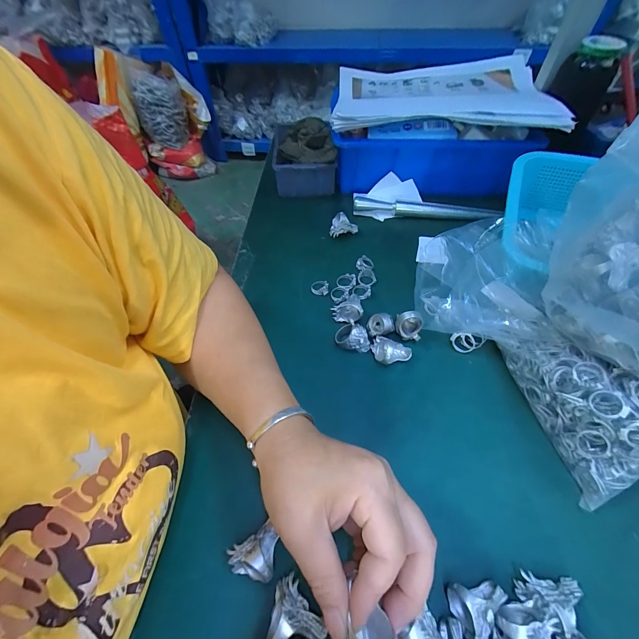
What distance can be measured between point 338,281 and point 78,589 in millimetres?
324

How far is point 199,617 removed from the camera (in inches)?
8.18

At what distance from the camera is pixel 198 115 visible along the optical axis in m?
2.233

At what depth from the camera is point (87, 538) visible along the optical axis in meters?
0.164

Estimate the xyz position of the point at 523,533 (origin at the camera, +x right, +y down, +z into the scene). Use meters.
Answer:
(0.155, 0.162, 0.235)

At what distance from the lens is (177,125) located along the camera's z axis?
2130 mm

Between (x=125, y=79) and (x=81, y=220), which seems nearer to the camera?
(x=81, y=220)

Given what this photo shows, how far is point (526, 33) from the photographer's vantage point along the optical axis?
135.3cm

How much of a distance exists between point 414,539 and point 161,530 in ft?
0.527

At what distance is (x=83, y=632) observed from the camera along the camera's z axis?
15.7cm

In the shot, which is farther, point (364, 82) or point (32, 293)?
point (364, 82)

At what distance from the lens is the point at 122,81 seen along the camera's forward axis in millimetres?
1907

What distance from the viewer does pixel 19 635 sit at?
0.132m

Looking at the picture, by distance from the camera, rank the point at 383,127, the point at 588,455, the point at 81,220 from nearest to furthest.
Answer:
the point at 81,220
the point at 588,455
the point at 383,127

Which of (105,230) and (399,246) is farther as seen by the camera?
(399,246)

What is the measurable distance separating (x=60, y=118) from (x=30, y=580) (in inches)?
8.22

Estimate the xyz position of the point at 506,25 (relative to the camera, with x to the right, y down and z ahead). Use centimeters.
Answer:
(87.9, -138.2, 145.8)

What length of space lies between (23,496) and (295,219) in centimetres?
41.9

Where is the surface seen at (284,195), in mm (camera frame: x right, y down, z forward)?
(-57, -199, 501)

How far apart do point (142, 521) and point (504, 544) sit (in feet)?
0.828

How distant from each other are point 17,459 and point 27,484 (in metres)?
0.015

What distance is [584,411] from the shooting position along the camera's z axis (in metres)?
0.242

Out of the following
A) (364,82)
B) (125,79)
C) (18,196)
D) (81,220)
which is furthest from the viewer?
(125,79)
